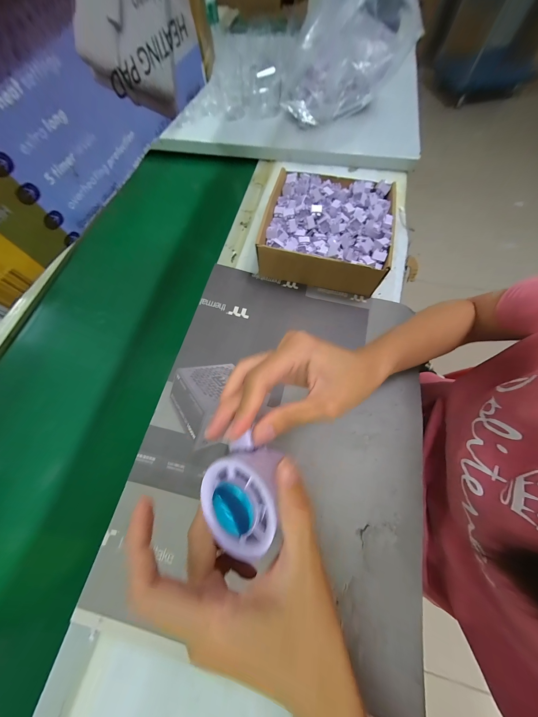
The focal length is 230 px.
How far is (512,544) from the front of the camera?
0.599 feet

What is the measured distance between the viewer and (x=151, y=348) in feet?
2.28

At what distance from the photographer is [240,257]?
0.44 meters

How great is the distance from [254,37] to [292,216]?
2.299 feet

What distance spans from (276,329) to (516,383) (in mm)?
301

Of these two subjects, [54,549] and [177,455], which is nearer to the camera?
[177,455]

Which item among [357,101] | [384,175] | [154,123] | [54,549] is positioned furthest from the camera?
[54,549]

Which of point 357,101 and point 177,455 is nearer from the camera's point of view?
point 177,455

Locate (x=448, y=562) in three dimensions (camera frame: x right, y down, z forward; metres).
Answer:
(0.215, 0.243, 0.275)

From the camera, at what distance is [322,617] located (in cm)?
12.7

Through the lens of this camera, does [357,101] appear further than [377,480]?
Yes

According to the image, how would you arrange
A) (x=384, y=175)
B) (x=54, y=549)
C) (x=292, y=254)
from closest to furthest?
(x=292, y=254)
(x=384, y=175)
(x=54, y=549)

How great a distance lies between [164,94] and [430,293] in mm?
1753

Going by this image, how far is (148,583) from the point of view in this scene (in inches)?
4.43

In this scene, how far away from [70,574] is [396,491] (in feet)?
2.92

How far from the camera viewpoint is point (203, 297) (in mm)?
386

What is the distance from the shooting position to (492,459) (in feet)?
0.76

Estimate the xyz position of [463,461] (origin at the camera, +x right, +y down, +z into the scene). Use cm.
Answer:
(21.4, 11.3, 25.3)

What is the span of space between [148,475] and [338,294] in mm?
395

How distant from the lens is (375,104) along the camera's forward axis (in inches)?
21.22

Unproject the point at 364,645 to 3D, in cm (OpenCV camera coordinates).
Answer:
(9.9, 29.8, 23.9)

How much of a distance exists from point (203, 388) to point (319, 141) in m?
0.65

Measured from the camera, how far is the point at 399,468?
298 mm
